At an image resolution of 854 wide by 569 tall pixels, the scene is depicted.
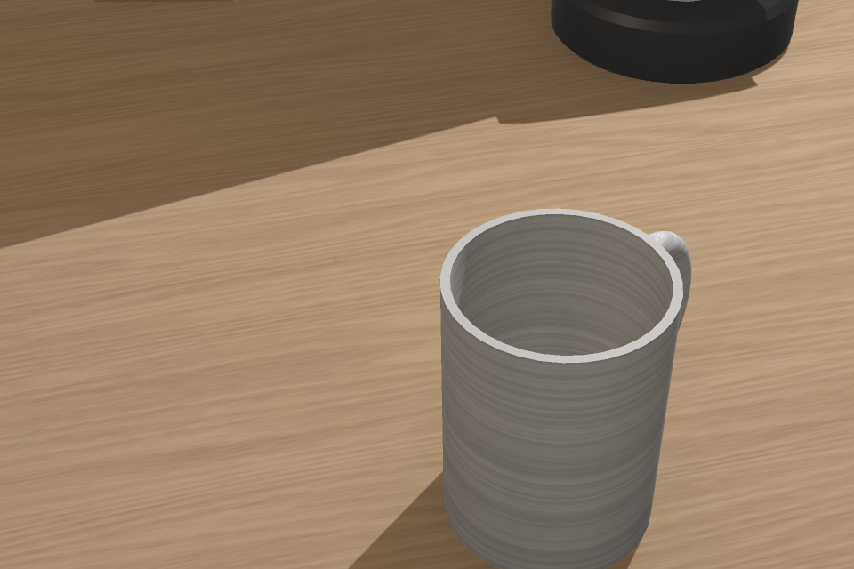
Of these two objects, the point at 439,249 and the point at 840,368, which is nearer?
the point at 840,368

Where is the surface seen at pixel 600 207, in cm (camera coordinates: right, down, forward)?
(7.9, -3.5, 56.8)

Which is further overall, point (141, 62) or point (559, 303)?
point (141, 62)

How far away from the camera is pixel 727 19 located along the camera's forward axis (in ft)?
2.070

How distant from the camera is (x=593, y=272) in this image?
1.350 feet

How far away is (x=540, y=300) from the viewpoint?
1.390 feet

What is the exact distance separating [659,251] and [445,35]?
1.125ft

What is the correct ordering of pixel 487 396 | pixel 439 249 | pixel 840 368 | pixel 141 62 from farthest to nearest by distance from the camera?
pixel 141 62 > pixel 439 249 > pixel 840 368 > pixel 487 396

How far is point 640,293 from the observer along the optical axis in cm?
40.1

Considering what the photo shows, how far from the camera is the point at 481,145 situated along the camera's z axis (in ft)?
1.999

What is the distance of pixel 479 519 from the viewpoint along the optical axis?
404 mm

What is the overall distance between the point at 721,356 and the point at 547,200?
12.2 cm

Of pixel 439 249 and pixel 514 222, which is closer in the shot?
pixel 514 222

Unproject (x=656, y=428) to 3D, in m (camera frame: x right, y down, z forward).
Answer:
(0.071, 0.045, 0.386)

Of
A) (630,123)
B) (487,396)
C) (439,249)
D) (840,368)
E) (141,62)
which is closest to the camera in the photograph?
(487,396)

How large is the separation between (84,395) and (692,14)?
1.176ft

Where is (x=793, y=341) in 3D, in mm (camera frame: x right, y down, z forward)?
(146, 23, 496)

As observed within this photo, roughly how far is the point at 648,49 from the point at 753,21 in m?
0.055

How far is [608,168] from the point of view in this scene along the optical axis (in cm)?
59.2

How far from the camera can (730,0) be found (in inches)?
25.45

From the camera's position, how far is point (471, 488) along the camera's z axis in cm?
39.9

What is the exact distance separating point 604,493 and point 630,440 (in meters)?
0.022

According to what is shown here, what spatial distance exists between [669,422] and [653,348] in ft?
0.377
